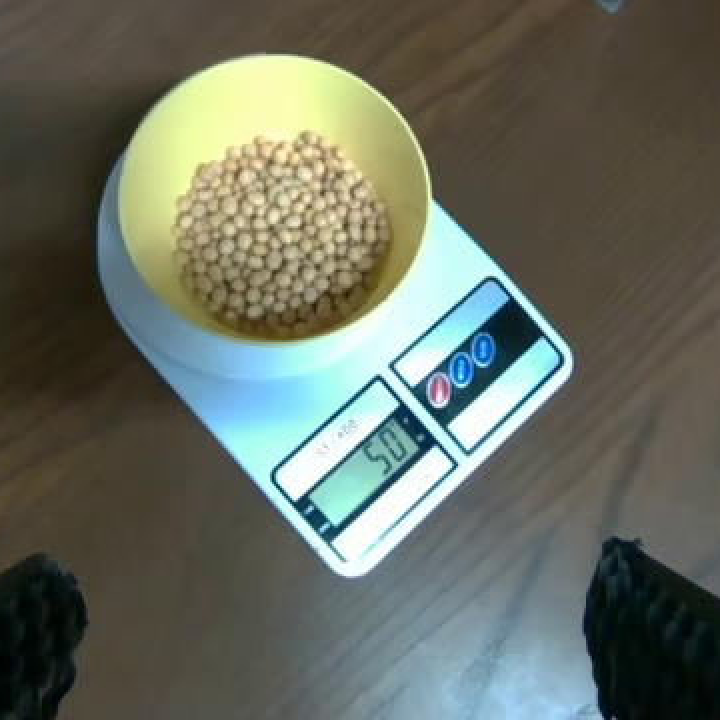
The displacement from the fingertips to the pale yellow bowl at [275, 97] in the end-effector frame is 25 mm to the left, 52 mm up and 225 mm forward.
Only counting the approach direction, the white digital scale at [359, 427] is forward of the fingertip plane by 180 mm.
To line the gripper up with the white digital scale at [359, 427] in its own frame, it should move 11 mm to the right and 84 mm down.
